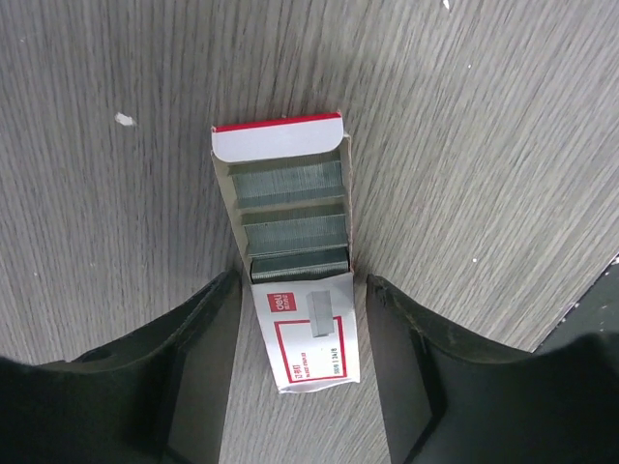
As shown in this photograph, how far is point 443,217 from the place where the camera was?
0.454 feet

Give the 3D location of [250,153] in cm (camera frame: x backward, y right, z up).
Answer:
(-10.7, -1.7, 2.3)

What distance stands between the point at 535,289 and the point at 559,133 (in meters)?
0.07

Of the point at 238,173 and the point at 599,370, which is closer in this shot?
the point at 599,370

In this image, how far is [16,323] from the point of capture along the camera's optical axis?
0.16m

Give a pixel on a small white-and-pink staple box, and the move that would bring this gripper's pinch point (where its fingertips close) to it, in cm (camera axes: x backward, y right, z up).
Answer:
(295, 291), offset (0.9, -0.2, -0.3)

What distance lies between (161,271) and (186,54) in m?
0.08

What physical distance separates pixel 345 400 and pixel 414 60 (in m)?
0.17

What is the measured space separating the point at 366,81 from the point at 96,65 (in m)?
0.08

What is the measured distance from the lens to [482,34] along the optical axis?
10.4 centimetres

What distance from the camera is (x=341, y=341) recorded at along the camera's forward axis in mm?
158

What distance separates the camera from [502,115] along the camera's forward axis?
117mm

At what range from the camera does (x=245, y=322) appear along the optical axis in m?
0.17

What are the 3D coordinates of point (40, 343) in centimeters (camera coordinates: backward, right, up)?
(-16.8, -12.1, -4.9)

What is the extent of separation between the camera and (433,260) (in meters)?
0.15

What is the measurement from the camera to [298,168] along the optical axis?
0.404ft

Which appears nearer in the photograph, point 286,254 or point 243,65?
point 243,65

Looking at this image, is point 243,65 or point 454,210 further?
point 454,210
